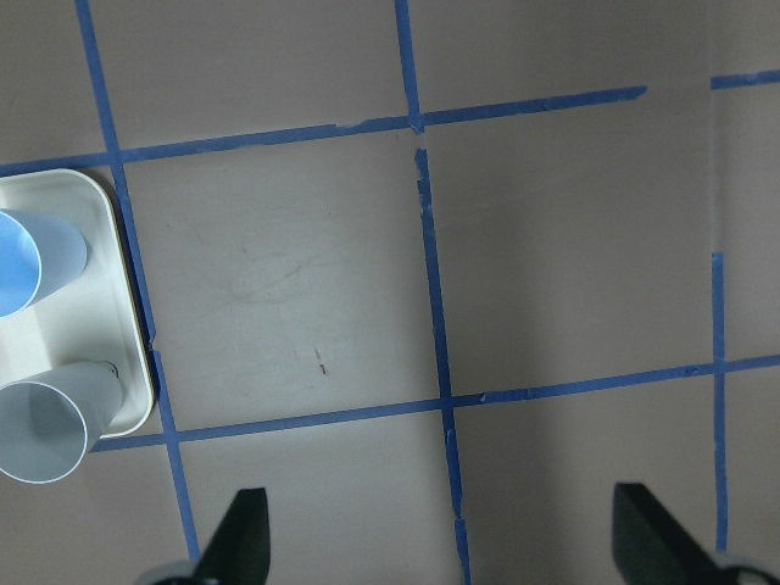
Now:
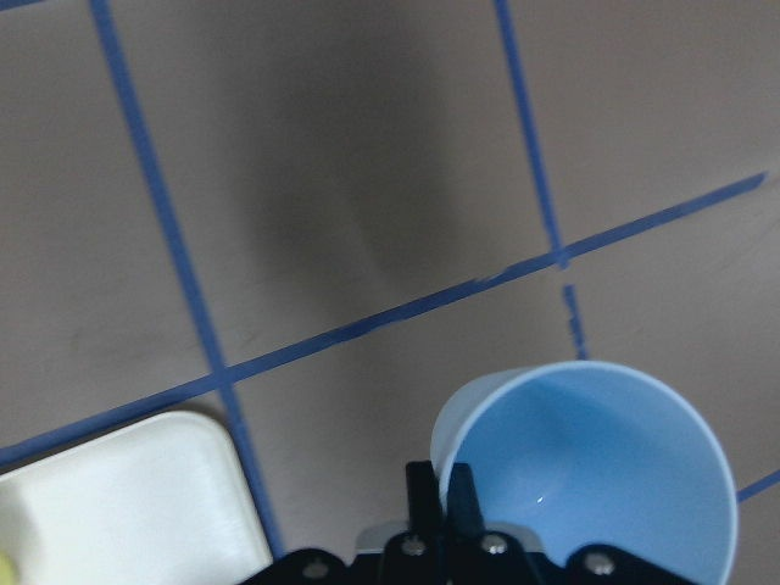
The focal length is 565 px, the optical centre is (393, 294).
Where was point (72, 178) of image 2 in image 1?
out of view
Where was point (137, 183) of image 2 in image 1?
out of view
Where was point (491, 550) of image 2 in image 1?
on the gripper
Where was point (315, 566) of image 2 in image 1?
on the gripper
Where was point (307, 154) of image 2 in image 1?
out of view
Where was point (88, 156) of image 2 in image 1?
out of view
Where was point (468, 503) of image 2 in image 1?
on the gripper
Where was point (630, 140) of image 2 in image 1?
out of view
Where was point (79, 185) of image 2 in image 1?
out of view
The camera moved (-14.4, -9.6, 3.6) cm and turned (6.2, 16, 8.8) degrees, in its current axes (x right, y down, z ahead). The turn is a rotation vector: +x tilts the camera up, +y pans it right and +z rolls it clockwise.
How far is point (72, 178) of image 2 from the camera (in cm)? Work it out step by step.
In image 1: out of view, so can't triangulate
Estimated depth ≈ 33.1 cm
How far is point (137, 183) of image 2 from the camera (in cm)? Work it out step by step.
In image 1: out of view, so can't triangulate
Estimated depth ≈ 34.2 cm
